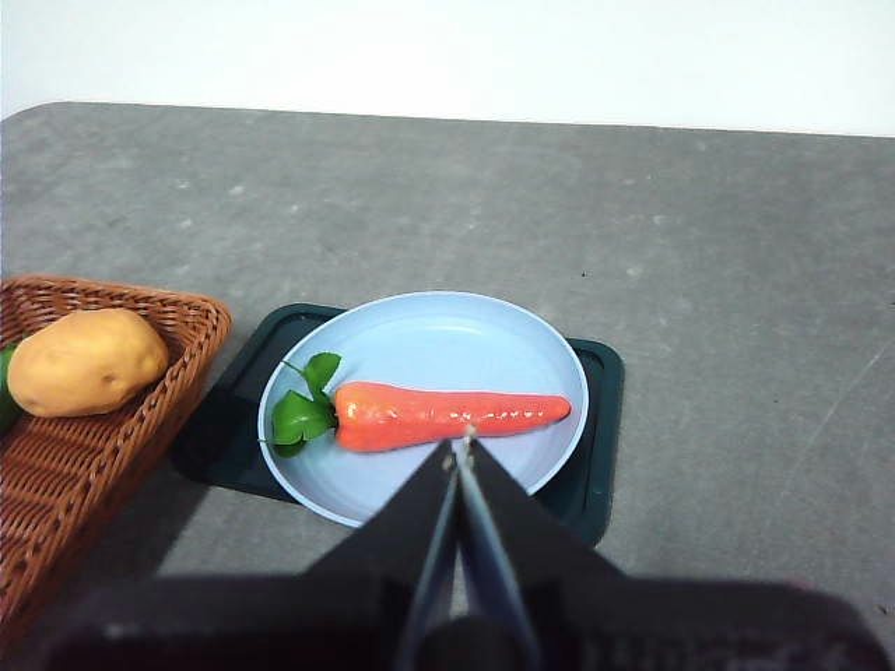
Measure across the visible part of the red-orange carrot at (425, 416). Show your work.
Physical size ~ 13.3 cm
Edges: (336, 416), (564, 416)
Apparent size = 564 - 336 = 228 px
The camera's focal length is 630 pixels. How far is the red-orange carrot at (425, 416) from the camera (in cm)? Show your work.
Depth = focal length * physical size / apparent size = 630 * 13.3 / 228 = 36.8 cm
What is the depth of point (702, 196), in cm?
59.4
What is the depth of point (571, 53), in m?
0.69
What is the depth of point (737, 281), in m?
0.49
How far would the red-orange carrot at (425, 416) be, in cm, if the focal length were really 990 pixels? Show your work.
Depth = focal length * physical size / apparent size = 990 * 13.3 / 228 = 57.8 cm
